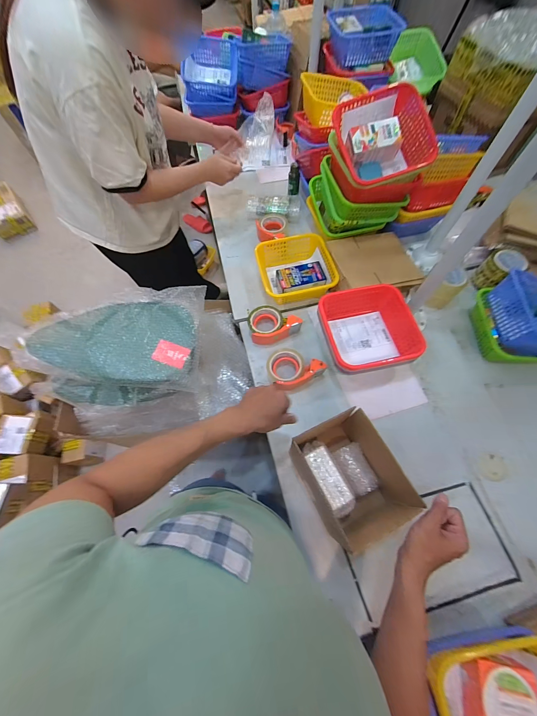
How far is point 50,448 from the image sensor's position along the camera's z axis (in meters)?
1.261

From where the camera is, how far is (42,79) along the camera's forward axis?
1.780 feet

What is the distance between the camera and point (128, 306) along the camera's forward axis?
77.5 cm

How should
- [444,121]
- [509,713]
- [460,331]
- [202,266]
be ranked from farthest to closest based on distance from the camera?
[202,266], [444,121], [460,331], [509,713]

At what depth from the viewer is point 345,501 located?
52.6 cm

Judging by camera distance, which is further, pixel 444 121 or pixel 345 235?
pixel 444 121

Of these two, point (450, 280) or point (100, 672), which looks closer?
point (100, 672)

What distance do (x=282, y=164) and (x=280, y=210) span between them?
363mm

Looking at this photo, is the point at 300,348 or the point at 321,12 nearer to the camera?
the point at 300,348

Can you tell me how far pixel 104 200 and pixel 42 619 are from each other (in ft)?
3.174

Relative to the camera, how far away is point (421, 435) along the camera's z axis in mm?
705

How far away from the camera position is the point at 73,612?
0.150 meters

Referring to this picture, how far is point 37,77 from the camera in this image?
54.3 centimetres

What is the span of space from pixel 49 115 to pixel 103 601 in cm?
91.7

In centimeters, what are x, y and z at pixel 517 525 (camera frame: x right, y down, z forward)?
(67.3, 45.2, 72.3)

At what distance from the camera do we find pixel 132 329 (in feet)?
2.467

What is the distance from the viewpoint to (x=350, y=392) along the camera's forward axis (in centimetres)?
77.6

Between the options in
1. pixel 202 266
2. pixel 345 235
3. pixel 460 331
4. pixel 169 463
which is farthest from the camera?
pixel 202 266

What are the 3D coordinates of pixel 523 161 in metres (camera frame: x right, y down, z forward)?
(0.389, -0.299, 0.407)

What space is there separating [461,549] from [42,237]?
289.0cm

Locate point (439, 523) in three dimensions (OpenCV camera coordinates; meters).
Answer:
(0.260, 0.251, 0.405)

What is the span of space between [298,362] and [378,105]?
0.706m

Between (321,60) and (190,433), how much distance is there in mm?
1442
